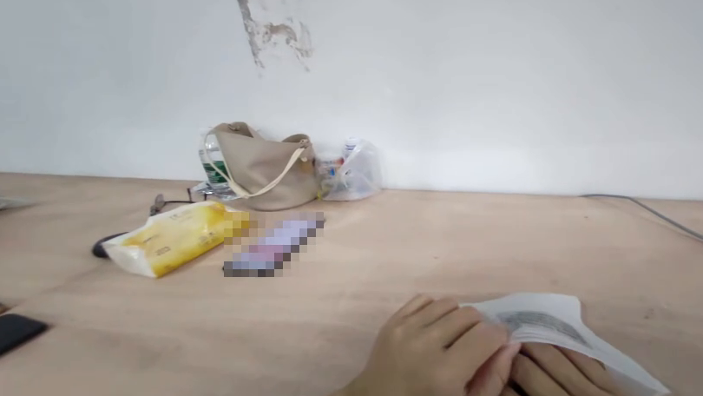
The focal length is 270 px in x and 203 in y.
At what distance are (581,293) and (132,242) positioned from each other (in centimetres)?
60.9

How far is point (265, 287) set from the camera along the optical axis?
1.448ft

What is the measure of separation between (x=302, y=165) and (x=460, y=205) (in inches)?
13.71

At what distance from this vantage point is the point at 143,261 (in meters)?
0.496

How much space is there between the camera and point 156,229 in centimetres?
52.1

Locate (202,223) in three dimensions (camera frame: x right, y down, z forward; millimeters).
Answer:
(-230, 44, 552)

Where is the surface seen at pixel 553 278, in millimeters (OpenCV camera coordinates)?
(262, 144, 338)

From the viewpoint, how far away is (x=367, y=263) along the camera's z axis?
439mm

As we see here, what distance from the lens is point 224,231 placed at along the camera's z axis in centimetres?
56.1

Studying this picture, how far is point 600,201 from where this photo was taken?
475mm

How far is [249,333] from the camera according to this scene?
14.65 inches

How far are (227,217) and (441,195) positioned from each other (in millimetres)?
424

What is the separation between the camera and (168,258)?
1.655ft

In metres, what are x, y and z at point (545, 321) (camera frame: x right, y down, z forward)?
(0.150, 0.128, 0.211)

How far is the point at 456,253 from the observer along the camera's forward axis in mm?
420
